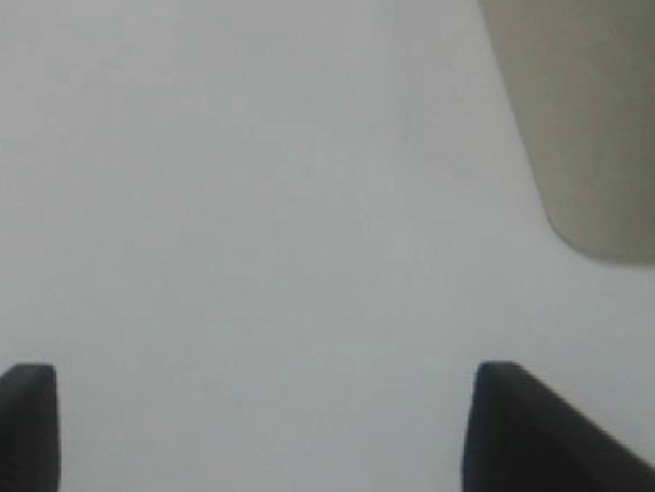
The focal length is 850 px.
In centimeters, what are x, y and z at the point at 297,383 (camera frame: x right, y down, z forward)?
(-1.0, 4.3, 27.0)

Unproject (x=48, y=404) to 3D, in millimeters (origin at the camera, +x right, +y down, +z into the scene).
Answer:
(-37, 21, 111)

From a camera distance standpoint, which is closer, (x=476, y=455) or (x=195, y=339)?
(x=476, y=455)

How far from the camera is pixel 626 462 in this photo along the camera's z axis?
9.5 centimetres

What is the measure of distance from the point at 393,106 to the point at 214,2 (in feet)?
0.334

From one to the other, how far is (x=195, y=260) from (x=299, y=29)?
0.439ft

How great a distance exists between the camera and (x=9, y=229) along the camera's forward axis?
29.7 cm

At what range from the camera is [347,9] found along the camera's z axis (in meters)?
0.388

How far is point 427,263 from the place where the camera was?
0.302m

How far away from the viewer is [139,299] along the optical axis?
0.930ft

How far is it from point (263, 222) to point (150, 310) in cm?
5.3

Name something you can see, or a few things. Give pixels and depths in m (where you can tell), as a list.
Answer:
- beige box [637,81]
- white bench [229,166]: 0.323 m

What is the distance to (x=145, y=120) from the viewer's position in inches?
13.17

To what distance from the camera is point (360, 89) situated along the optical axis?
35.5 centimetres

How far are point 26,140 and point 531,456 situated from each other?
27.1cm

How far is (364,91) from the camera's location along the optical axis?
354mm

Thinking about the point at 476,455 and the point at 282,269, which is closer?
the point at 476,455
